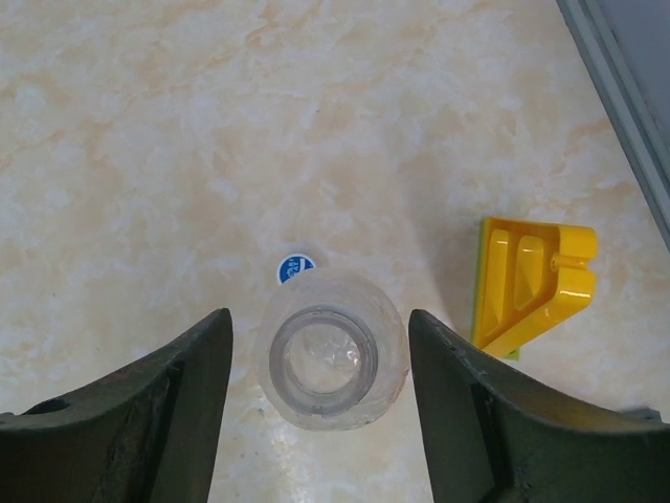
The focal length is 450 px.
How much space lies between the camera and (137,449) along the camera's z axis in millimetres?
73

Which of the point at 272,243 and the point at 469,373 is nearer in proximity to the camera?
the point at 469,373

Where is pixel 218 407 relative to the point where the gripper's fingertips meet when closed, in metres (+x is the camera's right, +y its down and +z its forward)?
(-0.028, 0.022, -0.022)

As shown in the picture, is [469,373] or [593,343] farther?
[593,343]

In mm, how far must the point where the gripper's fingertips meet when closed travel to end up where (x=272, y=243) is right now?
193

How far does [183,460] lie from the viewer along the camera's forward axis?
0.096 metres

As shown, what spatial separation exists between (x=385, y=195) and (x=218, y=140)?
136 millimetres

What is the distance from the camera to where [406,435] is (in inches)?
12.22

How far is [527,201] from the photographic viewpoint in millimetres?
335

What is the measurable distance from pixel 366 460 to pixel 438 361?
0.230 meters

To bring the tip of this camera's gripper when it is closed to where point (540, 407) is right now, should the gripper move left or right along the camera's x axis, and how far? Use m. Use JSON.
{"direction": "right", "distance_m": 0.038}

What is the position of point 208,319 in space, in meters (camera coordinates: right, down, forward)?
(-0.036, 0.019, 0.128)

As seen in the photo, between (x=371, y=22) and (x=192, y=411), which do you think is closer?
(x=192, y=411)

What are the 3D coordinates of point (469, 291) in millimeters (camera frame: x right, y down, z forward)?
(97, 29, 325)

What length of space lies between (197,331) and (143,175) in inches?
10.58

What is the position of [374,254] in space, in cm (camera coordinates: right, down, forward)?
(2.9, 0.2, 33.2)

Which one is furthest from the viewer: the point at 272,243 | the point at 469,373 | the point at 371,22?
the point at 371,22

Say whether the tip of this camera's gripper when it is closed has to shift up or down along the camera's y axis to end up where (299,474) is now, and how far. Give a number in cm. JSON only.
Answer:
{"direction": "down", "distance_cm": 13.1}

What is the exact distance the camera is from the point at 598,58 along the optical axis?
357 millimetres

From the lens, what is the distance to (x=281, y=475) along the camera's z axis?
308 millimetres

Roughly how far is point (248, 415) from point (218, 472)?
0.141 ft

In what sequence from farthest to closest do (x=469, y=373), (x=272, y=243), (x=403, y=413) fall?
(x=272, y=243)
(x=403, y=413)
(x=469, y=373)

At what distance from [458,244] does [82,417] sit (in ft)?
0.976

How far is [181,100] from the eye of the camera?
35.7 centimetres

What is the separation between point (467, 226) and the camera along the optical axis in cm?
33.3

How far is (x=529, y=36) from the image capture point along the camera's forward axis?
35.8 cm

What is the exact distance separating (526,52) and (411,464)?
32.1cm
